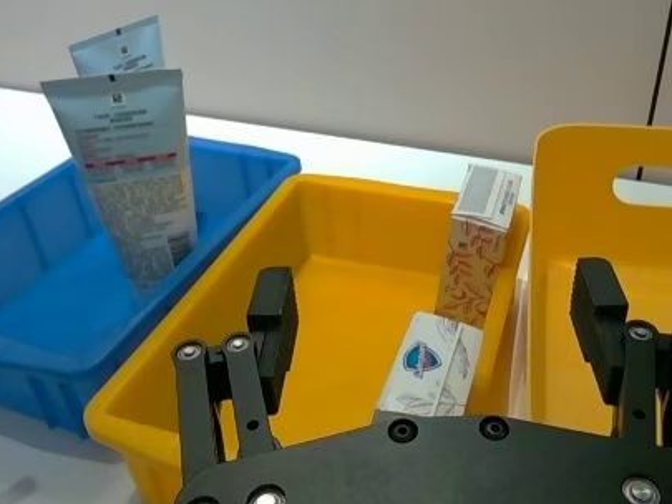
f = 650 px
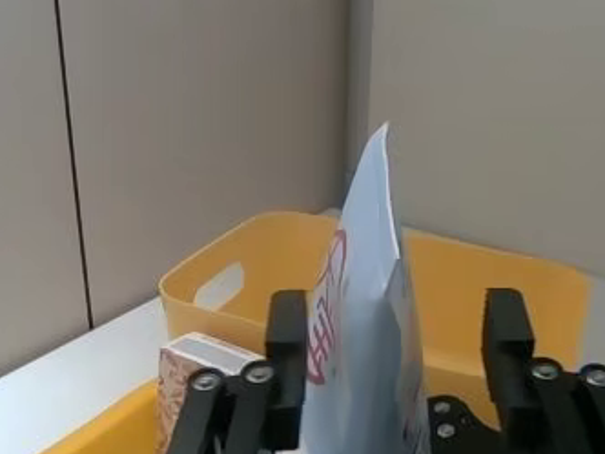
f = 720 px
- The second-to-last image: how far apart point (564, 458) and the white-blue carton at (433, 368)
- 0.156 m
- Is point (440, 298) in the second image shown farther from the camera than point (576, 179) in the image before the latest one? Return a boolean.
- true
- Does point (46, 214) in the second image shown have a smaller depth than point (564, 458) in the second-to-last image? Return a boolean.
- false
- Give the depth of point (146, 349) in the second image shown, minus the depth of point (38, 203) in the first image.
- 0.145 m
